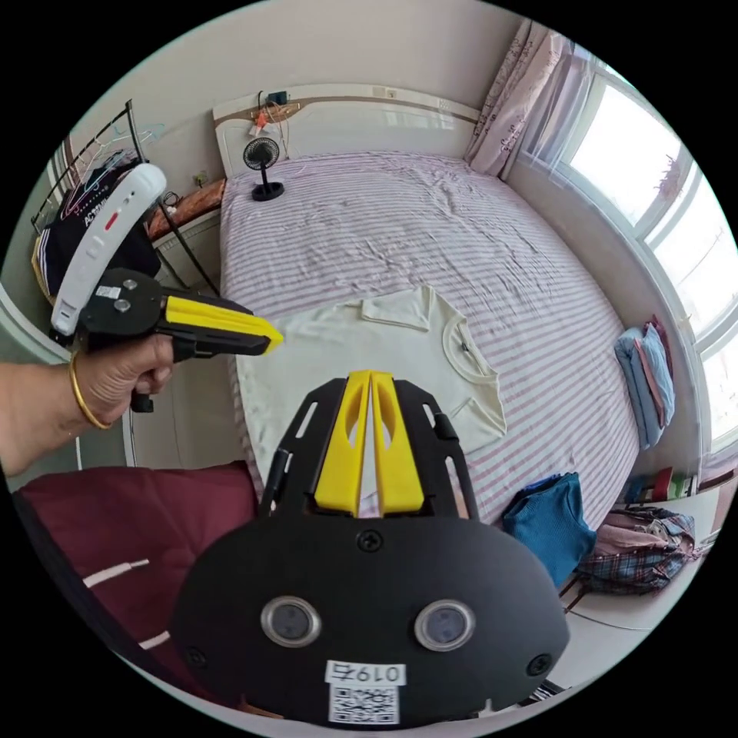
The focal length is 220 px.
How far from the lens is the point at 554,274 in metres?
0.93

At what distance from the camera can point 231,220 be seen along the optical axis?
33.64 inches

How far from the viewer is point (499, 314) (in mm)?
769

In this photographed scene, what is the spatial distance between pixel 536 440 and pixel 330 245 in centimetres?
111.6

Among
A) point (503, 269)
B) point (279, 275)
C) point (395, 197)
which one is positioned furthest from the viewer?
point (395, 197)

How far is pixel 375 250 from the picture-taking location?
840 mm

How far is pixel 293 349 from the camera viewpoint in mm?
639

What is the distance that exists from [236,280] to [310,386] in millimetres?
569

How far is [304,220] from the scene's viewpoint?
2.884 ft

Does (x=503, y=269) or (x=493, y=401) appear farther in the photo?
(x=503, y=269)

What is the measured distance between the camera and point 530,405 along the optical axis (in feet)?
2.13

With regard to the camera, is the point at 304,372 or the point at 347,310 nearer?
the point at 304,372

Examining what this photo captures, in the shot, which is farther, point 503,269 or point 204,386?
point 204,386

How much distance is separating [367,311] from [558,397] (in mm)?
825

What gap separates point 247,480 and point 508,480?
0.79 m

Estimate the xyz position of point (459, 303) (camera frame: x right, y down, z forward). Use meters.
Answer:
(0.339, -0.275, 0.768)

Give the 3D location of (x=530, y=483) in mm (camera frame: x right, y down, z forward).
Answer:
(534, 365, 555)

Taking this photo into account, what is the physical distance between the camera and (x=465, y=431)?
0.59 metres

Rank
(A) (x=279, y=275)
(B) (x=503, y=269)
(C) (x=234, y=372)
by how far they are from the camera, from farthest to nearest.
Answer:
(B) (x=503, y=269), (A) (x=279, y=275), (C) (x=234, y=372)

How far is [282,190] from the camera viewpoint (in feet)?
3.13

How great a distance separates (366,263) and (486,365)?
23.76 inches

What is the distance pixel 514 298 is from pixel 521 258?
1.255 ft

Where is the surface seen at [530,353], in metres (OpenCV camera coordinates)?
(0.637, -0.085, 0.722)
